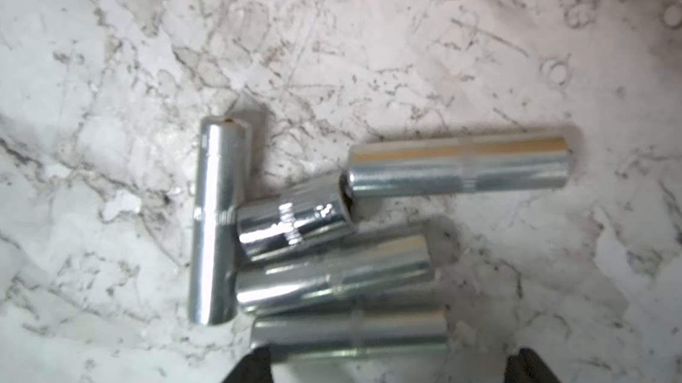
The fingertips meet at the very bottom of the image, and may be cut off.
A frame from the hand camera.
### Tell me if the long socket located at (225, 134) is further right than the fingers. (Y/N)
N.

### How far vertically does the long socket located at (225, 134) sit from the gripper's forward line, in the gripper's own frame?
Up by 1.9 inches.

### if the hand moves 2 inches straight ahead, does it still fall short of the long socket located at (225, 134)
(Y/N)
N.

